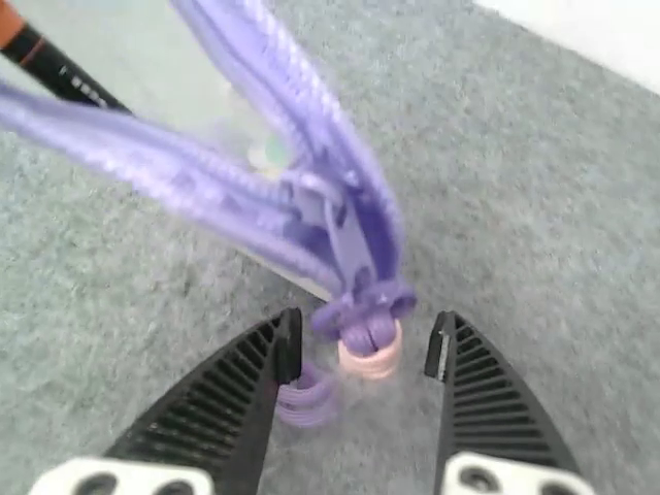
- What is the depth value of the point at 370,118? Round it.
- approximately 0.33 m
- Out of the point at 583,440 and the point at 540,127, which one is the farther away?
- the point at 540,127
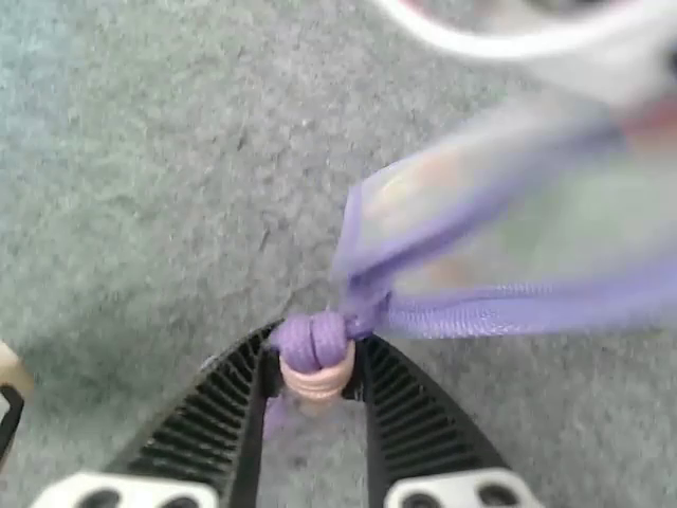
- What is the depth value of the point at 603,369? Round it.
- approximately 0.29 m
- Out of the point at 65,374 and the point at 319,139, which one is the farther away?
- the point at 319,139
